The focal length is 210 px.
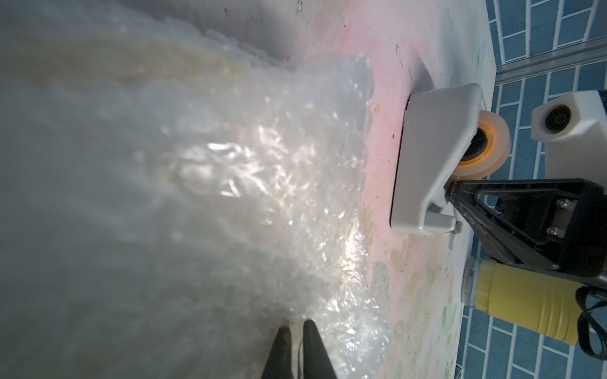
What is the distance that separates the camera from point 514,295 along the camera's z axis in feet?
1.34

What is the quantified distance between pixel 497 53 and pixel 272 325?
0.72 metres

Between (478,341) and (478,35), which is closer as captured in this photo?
(478,35)

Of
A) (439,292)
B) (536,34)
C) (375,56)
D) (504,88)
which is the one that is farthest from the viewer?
(504,88)

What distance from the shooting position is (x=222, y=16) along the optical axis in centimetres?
7.2

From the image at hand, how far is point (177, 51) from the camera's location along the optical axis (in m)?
0.06

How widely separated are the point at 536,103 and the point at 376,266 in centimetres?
66.2

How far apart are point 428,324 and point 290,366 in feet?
1.07

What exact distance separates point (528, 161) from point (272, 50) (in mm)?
711

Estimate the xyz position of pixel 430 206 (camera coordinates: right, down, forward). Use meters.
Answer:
(0.106, 0.008, 0.172)

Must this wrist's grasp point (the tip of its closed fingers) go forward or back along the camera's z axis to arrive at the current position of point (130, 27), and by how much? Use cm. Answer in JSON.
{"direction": "back", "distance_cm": 3.9}

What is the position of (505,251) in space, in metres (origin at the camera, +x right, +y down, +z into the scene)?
(0.149, 0.037, 0.153)

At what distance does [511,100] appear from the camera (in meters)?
0.54

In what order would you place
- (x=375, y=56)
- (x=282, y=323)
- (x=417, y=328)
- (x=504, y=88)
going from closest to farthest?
(x=282, y=323) → (x=375, y=56) → (x=417, y=328) → (x=504, y=88)

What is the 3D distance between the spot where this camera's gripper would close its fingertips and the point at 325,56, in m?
0.12

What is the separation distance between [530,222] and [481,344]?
611 millimetres

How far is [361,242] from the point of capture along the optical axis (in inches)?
5.82

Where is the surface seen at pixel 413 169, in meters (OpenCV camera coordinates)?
(0.093, -0.020, 0.174)

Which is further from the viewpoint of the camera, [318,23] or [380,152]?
[380,152]

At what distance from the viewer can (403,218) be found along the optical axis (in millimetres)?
176

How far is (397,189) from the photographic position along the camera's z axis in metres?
0.18

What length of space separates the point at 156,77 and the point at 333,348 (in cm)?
15.2

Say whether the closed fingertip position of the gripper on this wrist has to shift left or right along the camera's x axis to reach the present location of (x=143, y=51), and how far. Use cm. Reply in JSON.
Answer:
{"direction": "left", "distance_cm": 4.3}

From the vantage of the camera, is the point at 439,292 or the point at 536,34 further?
the point at 536,34

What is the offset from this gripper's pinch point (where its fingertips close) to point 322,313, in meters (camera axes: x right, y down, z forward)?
(0.013, 0.013, 0.027)

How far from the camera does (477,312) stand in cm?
55.3

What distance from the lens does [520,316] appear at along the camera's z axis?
40.4cm
